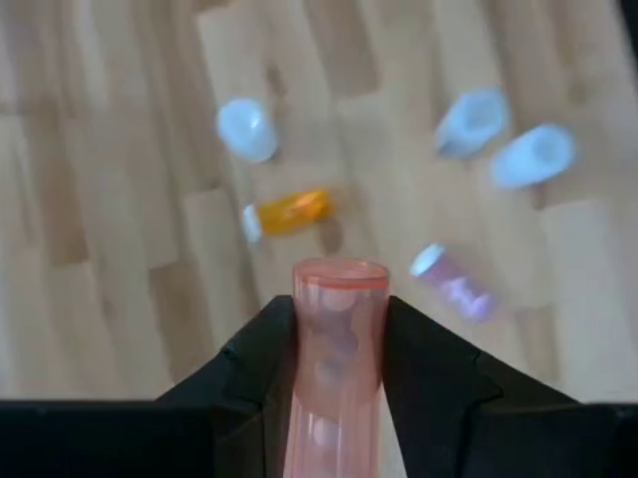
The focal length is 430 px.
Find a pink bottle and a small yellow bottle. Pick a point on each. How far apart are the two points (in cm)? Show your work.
Pink bottle: pixel (436, 267), depth ≈ 32.8 cm
Small yellow bottle: pixel (273, 218), depth ≈ 32.9 cm
Gap in the image plane ≈ 13.0 cm
Depth gap = 32.9 − 32.8 = 0.1 cm
Total distance = √(gap in the image plane² + depth gap²) = √(13.0² + 0.1²) = 13.0 cm
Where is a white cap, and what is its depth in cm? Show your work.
Location: (243, 124)
Edge pixels: (224, 142), (270, 120)
Size in the image = √((270 − 224)² + (142 − 120)²) = 51 px
Actual size ≈ 3.4 cm
Depth = focal length × actual size / size in the image = 430 × 3.4 / 51 = 28.7 cm
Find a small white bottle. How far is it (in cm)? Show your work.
Location: (475, 121)
Edge pixels: (454, 103), (487, 142)
Size in the image = √((487 − 454)² + (142 − 103)²) = 51 px
Actual size ≈ 3.3 cm
Depth = focal length × actual size / size in the image = 430 × 3.3 / 51 = 27.8 cm
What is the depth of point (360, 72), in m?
0.338
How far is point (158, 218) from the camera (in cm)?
35.1
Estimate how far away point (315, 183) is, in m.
0.339
